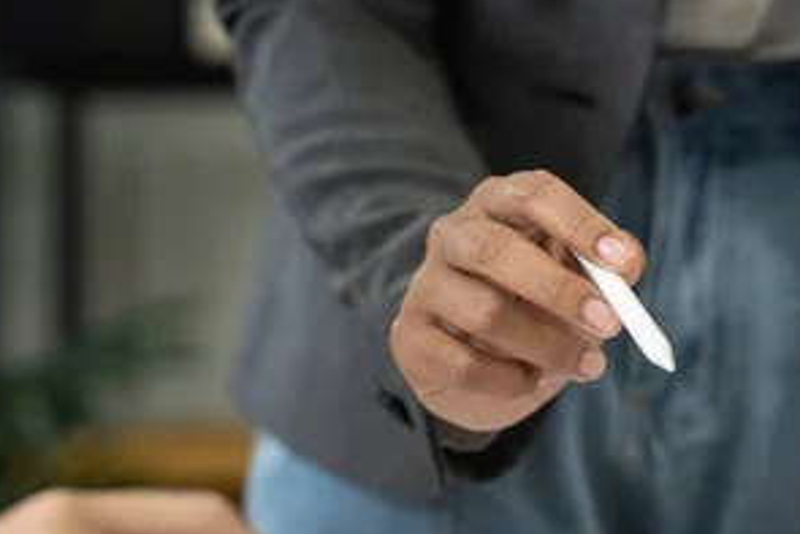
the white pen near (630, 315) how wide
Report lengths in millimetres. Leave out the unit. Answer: 9
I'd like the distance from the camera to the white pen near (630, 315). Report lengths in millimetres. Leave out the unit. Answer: 1128
